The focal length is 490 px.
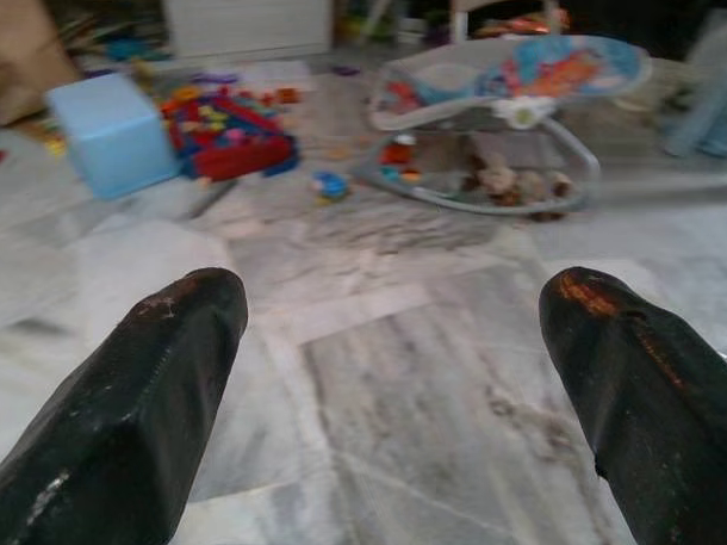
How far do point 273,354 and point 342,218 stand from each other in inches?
16.81

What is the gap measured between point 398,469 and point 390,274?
436mm

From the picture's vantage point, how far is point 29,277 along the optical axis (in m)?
1.030

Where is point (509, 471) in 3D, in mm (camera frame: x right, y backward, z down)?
(252, -840, 344)

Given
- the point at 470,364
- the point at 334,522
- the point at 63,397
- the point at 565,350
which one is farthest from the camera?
the point at 470,364

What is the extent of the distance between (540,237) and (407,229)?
34.5cm

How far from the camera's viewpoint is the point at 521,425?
0.895 meters

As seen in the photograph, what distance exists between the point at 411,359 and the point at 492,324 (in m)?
0.204

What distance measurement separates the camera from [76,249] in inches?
42.97

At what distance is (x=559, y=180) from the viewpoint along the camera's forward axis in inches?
50.14

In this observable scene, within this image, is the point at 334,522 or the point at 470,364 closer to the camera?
the point at 334,522

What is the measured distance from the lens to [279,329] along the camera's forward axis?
99.1 cm

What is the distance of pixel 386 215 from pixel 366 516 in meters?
0.721

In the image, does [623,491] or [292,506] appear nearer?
[623,491]

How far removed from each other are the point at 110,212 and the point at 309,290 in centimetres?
54.7

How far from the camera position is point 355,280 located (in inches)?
43.09

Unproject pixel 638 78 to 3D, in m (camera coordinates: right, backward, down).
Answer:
(0.630, -1.106, -0.446)

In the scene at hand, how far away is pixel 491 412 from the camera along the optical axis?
90.8 centimetres

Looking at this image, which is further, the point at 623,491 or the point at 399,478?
the point at 399,478

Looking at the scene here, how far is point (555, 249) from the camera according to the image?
1.217m

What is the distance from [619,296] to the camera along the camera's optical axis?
81mm

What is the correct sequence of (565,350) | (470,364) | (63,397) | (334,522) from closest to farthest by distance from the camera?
1. (63,397)
2. (565,350)
3. (334,522)
4. (470,364)

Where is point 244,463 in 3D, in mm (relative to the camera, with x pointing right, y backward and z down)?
(-199, -815, 320)
